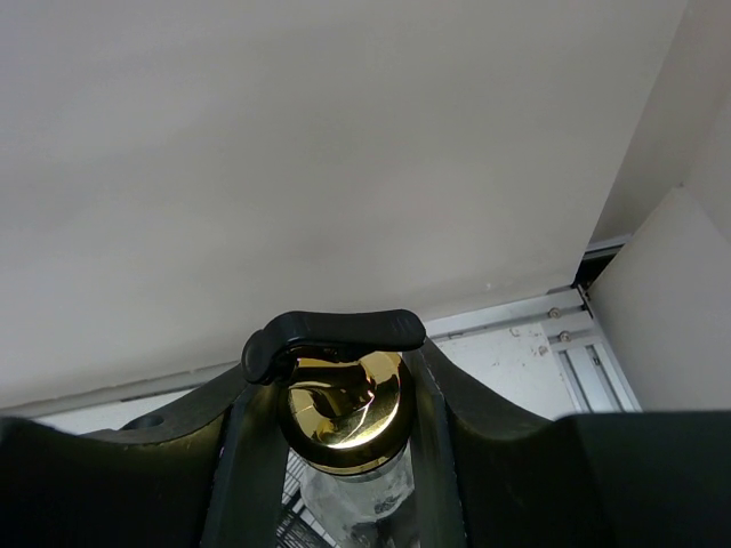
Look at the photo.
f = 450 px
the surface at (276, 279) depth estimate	42.2 cm
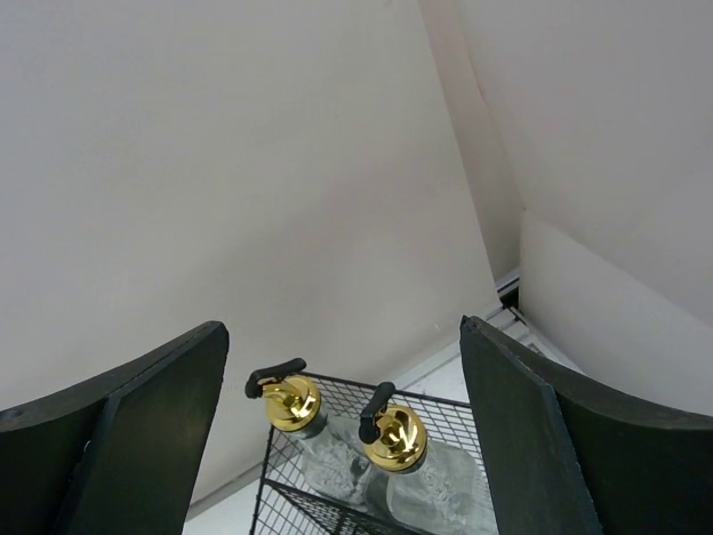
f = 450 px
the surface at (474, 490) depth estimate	29.1 cm
